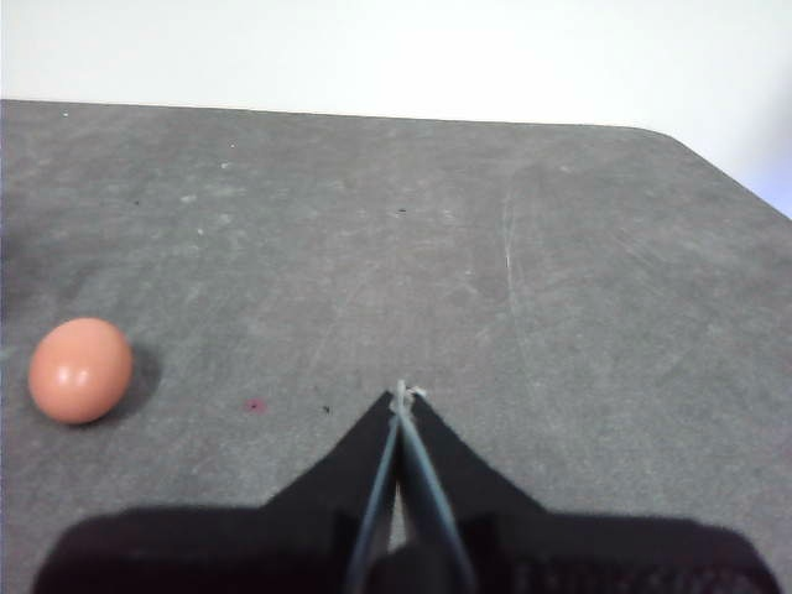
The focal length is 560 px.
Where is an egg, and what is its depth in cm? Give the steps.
Position in the image: (81, 369)
Edge pixels: (46, 336), (115, 405)
Size in the image = √((115 − 46)² + (405 − 336)²) = 98 px
Actual size ≈ 4.8 cm
Distance from the camera = focal length × actual size ÷ size in the image = 560 × 4.8 ÷ 98 = 27.4 cm
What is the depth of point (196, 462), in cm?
25.7
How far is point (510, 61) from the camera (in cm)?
69.9
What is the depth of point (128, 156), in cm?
55.3
